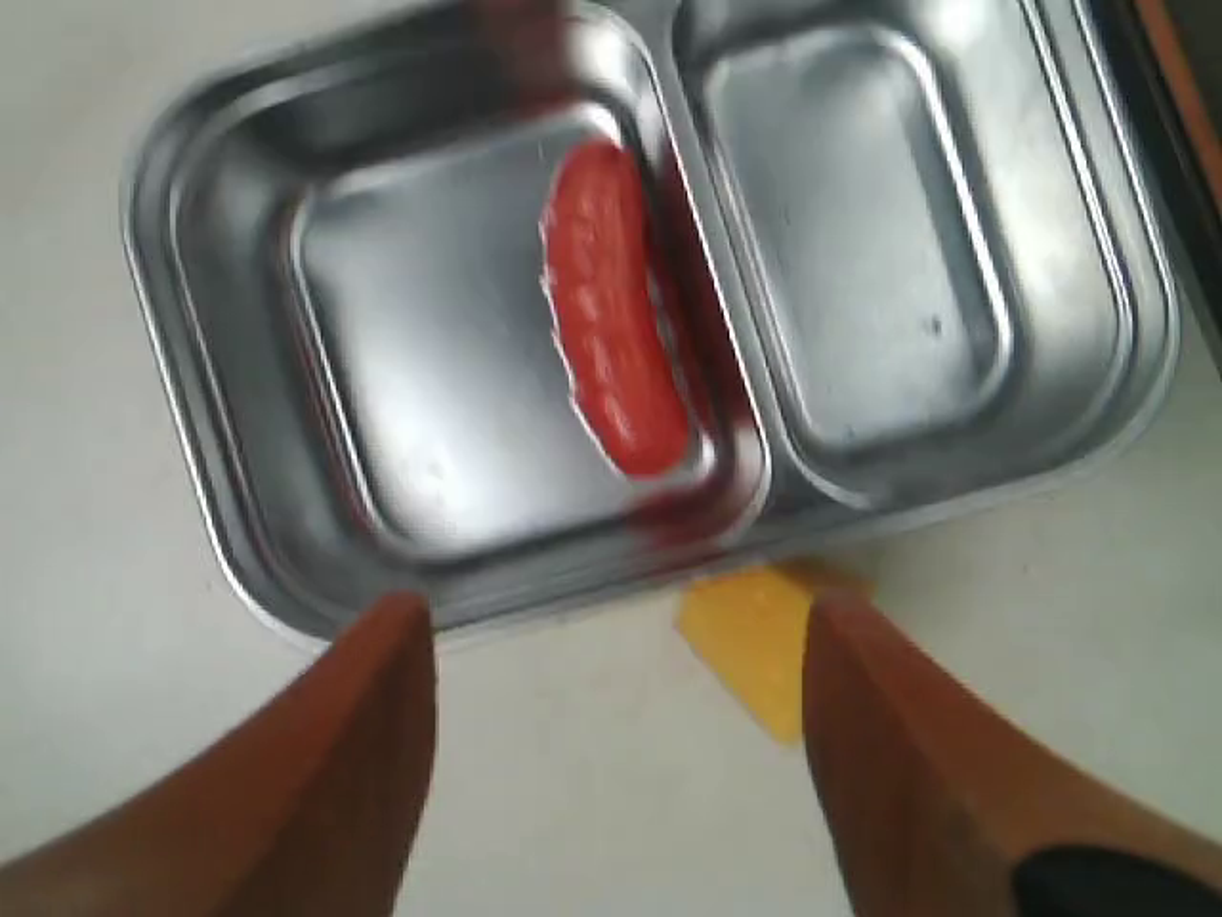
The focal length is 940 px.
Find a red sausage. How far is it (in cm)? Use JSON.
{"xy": [625, 396], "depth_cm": 24.6}
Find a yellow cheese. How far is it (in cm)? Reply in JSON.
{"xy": [739, 619], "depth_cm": 25.3}
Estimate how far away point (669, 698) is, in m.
0.27
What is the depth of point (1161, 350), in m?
0.21
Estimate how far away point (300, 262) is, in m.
0.28
